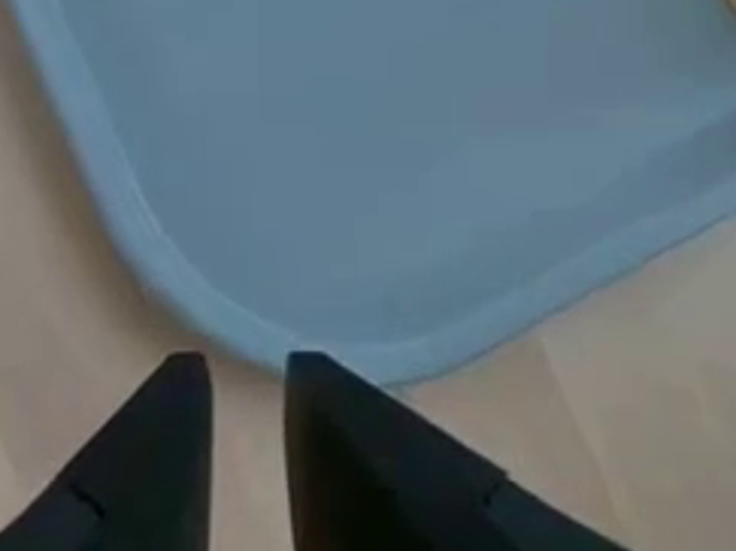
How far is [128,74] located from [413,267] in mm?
81

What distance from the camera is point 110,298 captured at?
0.21m

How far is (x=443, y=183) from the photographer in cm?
25.2

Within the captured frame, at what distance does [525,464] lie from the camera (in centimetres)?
23.9

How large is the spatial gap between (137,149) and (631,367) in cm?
13.3

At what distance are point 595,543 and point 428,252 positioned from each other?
173mm

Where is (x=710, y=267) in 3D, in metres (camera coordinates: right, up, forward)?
(0.086, 0.002, 0.279)

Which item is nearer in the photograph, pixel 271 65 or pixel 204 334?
pixel 204 334

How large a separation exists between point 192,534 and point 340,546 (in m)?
0.02

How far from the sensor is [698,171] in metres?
0.27

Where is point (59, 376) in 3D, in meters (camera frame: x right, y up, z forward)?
(-0.064, -0.021, 0.198)

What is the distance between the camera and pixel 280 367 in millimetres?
195

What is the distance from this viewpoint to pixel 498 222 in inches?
10.09

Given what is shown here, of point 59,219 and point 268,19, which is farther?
point 268,19

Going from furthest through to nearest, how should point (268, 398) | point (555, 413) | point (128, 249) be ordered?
1. point (555, 413)
2. point (268, 398)
3. point (128, 249)

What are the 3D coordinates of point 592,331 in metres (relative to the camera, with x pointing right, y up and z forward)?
(0.052, -0.013, 0.256)

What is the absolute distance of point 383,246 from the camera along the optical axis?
239 millimetres

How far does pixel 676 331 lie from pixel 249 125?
0.397 ft

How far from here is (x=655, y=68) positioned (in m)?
0.29

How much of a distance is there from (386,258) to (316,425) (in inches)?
5.67

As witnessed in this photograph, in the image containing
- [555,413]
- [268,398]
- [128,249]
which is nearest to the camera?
[128,249]

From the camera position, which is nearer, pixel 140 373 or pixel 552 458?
pixel 140 373

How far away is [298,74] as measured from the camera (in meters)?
0.24
